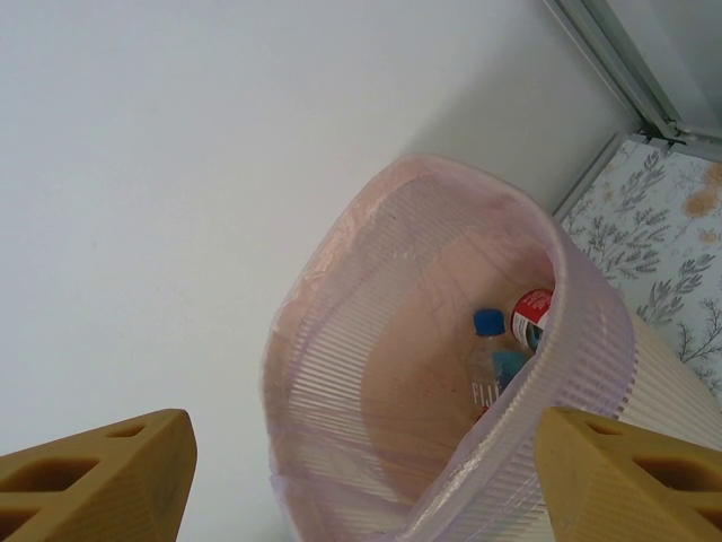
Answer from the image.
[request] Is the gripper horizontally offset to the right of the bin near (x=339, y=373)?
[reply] Yep
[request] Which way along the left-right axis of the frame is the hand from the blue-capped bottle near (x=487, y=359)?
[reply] left
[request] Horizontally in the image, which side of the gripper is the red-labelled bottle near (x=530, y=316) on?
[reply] right
